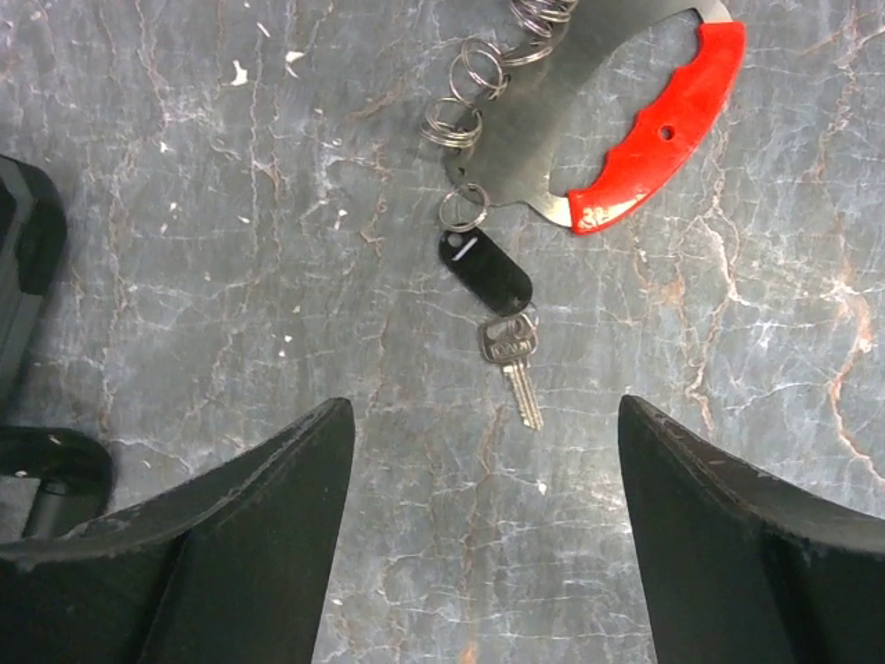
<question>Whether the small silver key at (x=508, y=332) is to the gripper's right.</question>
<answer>Yes.</answer>
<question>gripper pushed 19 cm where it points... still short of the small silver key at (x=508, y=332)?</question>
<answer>No.</answer>
